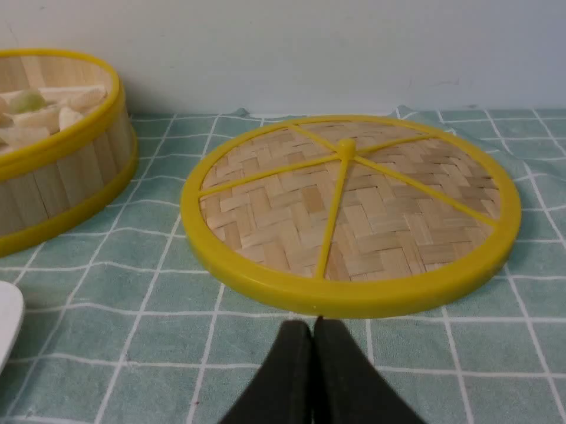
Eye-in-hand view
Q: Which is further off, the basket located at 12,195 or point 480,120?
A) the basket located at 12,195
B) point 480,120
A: B)
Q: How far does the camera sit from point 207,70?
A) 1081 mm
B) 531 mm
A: B)
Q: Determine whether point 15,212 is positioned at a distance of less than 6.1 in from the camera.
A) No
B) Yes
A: A)
